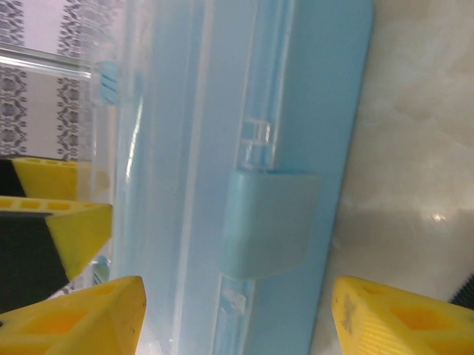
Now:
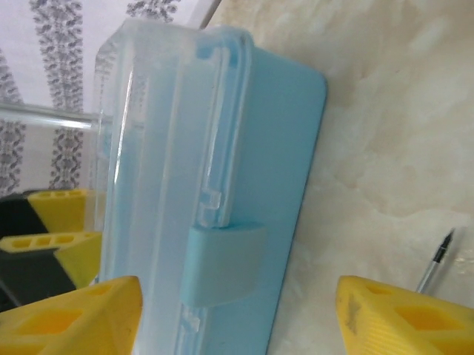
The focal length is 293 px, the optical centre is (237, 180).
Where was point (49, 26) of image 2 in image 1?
out of view
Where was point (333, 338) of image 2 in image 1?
hidden
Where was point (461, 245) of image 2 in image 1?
out of view
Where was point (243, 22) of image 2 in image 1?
out of view
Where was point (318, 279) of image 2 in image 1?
[366, 227]
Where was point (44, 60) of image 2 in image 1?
out of view
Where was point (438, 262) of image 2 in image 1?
out of view
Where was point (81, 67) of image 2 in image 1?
out of view
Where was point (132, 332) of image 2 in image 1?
on the gripper
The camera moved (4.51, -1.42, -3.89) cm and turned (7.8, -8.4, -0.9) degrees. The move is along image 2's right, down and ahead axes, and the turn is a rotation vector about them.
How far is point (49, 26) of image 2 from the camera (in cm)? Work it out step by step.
Same point in image 1: out of view, so can't triangulate
Depth ≈ 48.2 cm
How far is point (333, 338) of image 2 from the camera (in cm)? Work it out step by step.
Same point in image 1: hidden, so can't triangulate
Depth ≈ 17.3 cm
